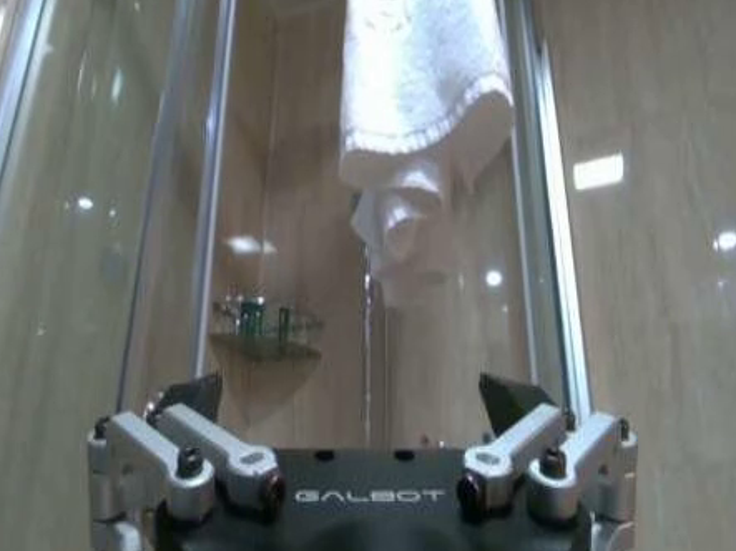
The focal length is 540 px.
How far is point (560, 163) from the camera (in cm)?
130.4
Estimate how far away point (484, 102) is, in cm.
54.4
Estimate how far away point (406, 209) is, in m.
0.60
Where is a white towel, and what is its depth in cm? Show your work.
Pixel: (427, 112)
Opposite edges: (344, 53), (504, 58)
Size in pixels = √((504 - 344)² + (58 - 53)²) = 160 px
Real size ≈ 18.6 cm
Depth = focal length × real size / size in pixels = 540 × 18.6 / 160 = 62.8 cm
